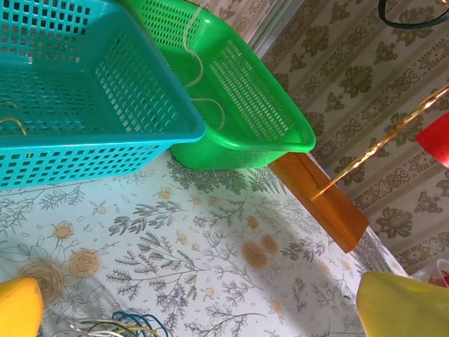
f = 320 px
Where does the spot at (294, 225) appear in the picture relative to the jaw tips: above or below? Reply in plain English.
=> In the picture, the spot at (294, 225) is above the jaw tips.
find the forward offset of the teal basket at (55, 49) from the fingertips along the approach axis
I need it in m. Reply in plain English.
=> The approach depth from the fingertips to the teal basket at (55, 49) is about 0.391m.
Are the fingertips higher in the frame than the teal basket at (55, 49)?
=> No.
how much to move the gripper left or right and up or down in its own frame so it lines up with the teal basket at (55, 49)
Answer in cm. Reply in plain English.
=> The in-plane displacement from the gripper axis to the teal basket at (55, 49) amounts to 19.1cm to the left and 3.9cm up.
